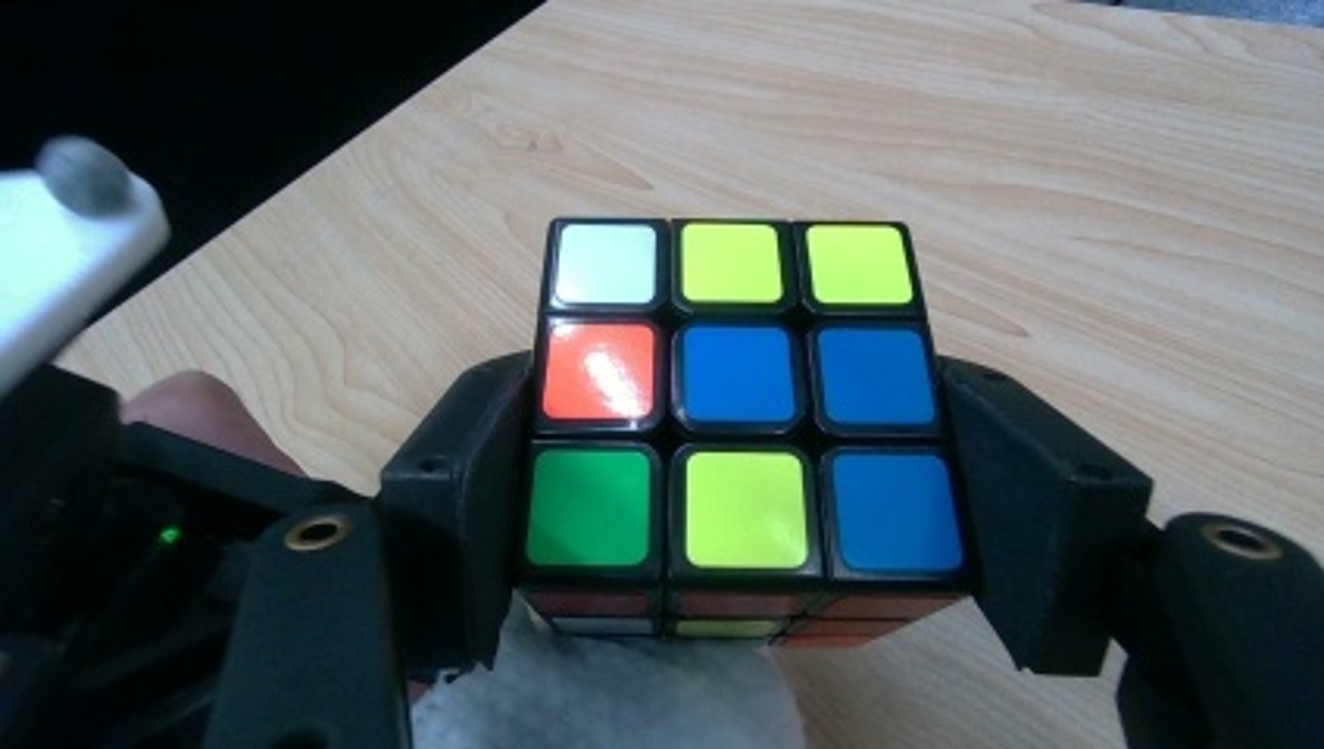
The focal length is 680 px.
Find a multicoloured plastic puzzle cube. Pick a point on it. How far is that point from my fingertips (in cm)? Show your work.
Where the fingertips would meet: pixel (714, 413), depth ≈ 11.2 cm
Multicoloured plastic puzzle cube: pixel (747, 513), depth ≈ 7.5 cm
Forward = object depth − fingertip depth = 7.5 − 11.2 = -3.7 cm
Right of the fingertips ≈ 0.1 cm
Down from the fingertips ≈ 0.9 cm
Total distance = √(forward² + right² + down²) = √((-3.7)² + 0.1² + 0.9²) = 3.8 cm
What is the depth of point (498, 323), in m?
0.294
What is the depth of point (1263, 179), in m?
0.229
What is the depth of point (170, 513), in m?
0.098
